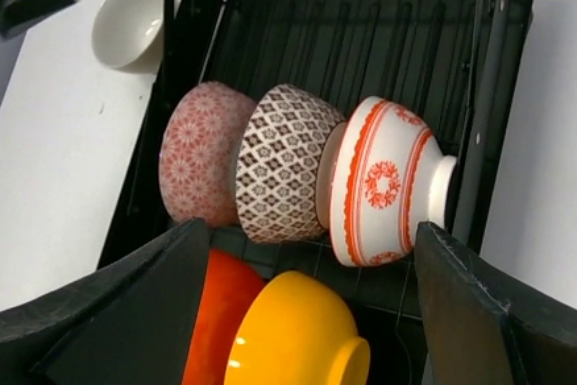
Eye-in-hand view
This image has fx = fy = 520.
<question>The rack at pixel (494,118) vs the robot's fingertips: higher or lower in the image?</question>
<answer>higher</answer>
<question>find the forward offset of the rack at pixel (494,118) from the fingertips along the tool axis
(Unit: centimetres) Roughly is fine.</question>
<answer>18 centimetres</answer>
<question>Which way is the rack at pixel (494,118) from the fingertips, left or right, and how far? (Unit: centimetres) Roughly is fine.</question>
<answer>12 centimetres right</answer>
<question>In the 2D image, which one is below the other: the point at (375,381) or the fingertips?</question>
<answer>the point at (375,381)</answer>
